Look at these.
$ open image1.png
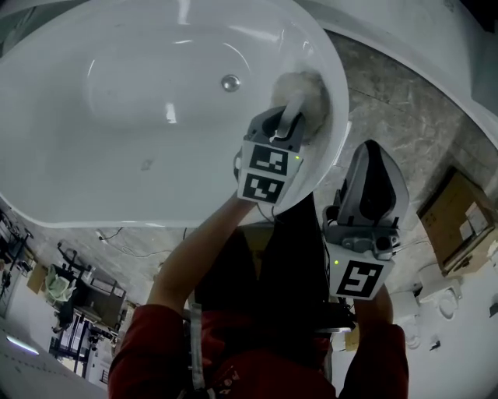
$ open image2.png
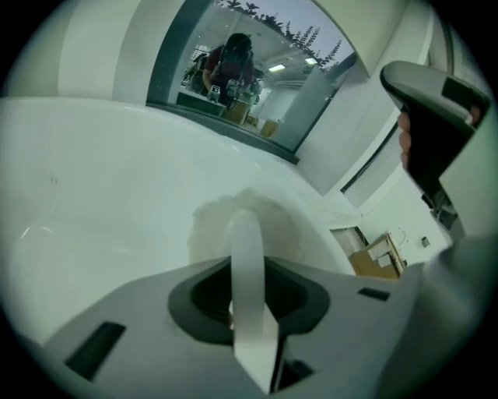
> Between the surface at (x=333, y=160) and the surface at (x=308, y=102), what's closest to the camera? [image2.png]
surface at (x=333, y=160)
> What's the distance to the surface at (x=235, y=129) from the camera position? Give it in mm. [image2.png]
498
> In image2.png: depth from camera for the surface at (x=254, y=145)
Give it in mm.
576
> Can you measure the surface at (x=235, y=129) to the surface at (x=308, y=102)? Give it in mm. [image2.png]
605
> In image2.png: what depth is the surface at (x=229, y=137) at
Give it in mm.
513
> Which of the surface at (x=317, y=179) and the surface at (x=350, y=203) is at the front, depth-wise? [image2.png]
surface at (x=317, y=179)
